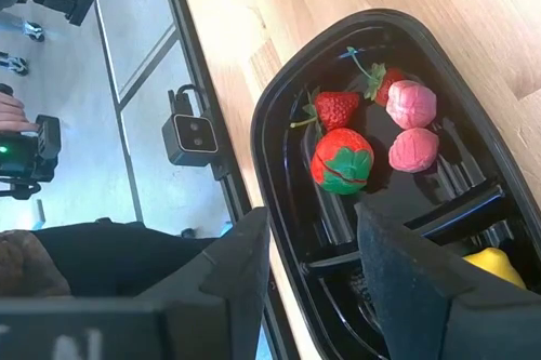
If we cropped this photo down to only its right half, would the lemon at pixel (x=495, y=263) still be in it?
Yes
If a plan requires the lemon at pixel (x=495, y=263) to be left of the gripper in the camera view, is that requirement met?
No
